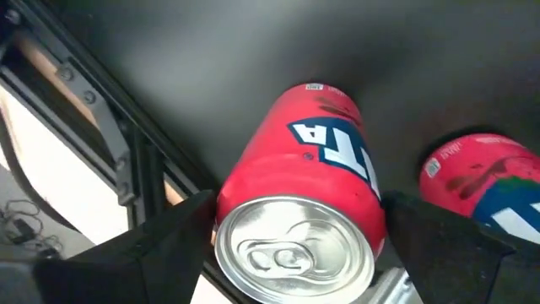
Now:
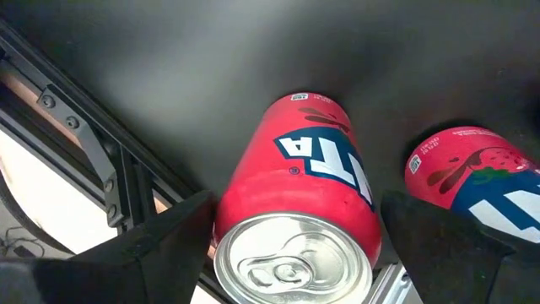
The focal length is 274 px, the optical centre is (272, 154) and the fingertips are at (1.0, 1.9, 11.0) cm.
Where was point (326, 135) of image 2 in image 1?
[340, 126]
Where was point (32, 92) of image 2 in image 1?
[51, 63]
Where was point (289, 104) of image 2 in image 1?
[304, 92]
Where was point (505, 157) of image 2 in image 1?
[531, 167]
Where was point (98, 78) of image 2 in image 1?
[115, 56]
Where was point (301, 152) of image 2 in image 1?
[315, 139]
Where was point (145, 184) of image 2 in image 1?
[157, 166]
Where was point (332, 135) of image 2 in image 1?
[345, 127]
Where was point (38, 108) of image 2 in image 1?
[55, 80]
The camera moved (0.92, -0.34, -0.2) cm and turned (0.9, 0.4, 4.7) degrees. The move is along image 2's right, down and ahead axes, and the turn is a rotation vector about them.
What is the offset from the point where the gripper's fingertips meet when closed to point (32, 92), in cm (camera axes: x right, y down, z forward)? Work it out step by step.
In image 1: (51, 63)
Lens distortion: small
Corrected for the turn = (51, 63) rotated by (-0.9, -0.4, -4.7) degrees = (42, 86)
Shift in x = 42 - 32 = 10 px
Pixels from centre = 42 - 272 = -230 px
Depth = (focal length · move right - pixels from centre · move ahead) / shift = (274 · 0.92 - (-230) · (-0.2)) / 10 = (252.08 - 46) / 10 = 206.08 / 10 = 20.6 cm
Right of the camera ≈ -18.3 cm
Down from the camera ≈ -4.7 cm
From the fingertips = (right, down, depth) - fingertips = (-18.3, -4.7, 20.6) - (1.0, 1.9, 11.0) = (-19.3, -6.6, 9.6) cm
Would closing now pinch that exact spot? no
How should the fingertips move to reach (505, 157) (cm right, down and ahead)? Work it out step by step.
In image 1: (531, 167)
Lens distortion: small
Corrected for the turn = (531, 167) rotated by (-0.9, -0.4, -4.7) degrees = (528, 150)
Shift in x = 528 - 505 = 23 px
Pixels from centre = 528 - 272 = 256 px
Depth = (focal length · move right - pixels from centre · move ahead) / shift = (274 · 0.92 - 256 · (-0.2)) / 23 = (252.08 - (-51.2)) / 23 = 303.28 / 23 = 13.2 cm
Right of the camera ≈ 11.4 cm
Down from the camera ≈ 0.1 cm
From the fingertips = (right, down, depth) - fingertips = (11.4, 0.1, 13.2) - (1.0, 1.9, 11.0) = (10.4, -1.8, 2.2) cm
Would closing now pinch that exact spot? no
